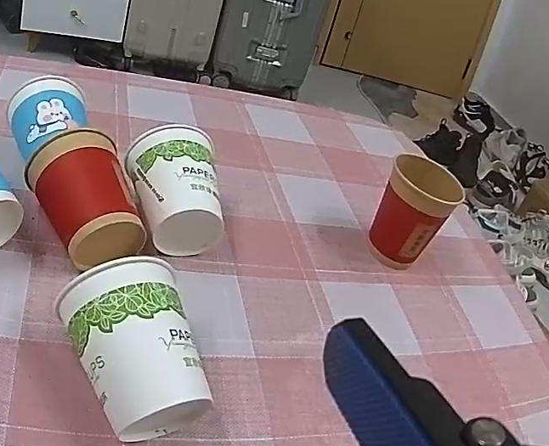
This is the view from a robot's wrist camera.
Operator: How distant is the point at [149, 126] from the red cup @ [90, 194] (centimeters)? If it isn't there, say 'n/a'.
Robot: The segment joining the red cup @ [90, 194] and the point at [149, 126] has a length of 23.6 centimeters.
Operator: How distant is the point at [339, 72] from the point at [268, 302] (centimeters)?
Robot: The distance from the point at [268, 302] to the point at [339, 72] is 263.3 centimeters.
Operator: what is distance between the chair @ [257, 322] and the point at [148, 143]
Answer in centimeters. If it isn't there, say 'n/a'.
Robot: n/a
